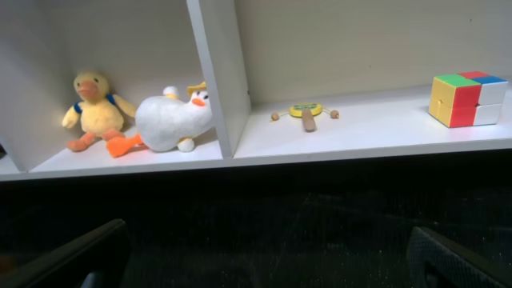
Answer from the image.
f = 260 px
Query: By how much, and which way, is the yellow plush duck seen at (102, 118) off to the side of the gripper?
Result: left by 0.260 metres
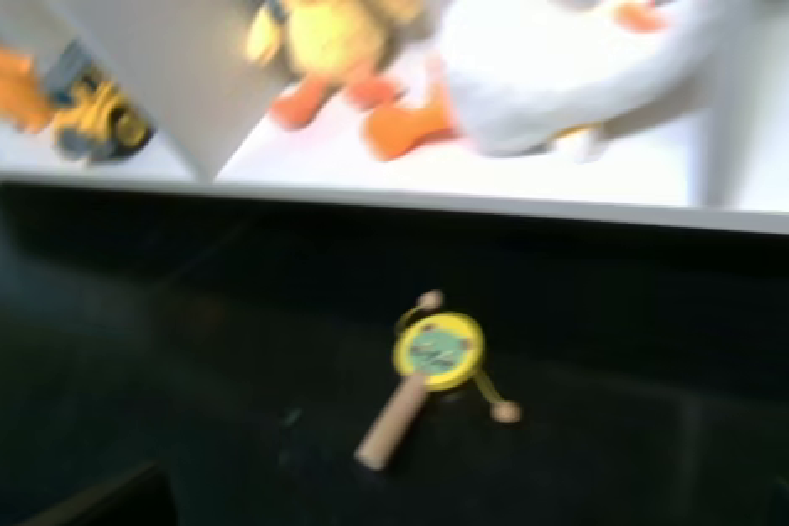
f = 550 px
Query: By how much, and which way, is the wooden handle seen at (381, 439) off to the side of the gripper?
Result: left by 0.033 metres
